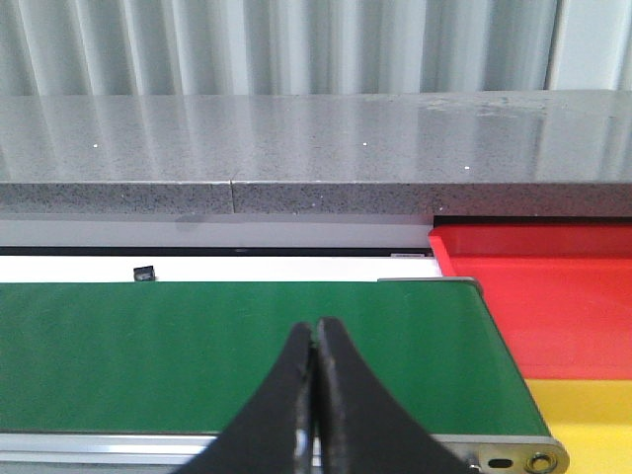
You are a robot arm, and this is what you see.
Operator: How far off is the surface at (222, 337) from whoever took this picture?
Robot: 0.321 m, roughly.
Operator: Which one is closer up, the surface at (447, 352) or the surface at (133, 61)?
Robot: It's the surface at (447, 352).
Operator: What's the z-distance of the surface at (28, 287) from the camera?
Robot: Roughly 0.385 m.
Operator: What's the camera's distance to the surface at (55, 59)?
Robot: 1.039 m or so.
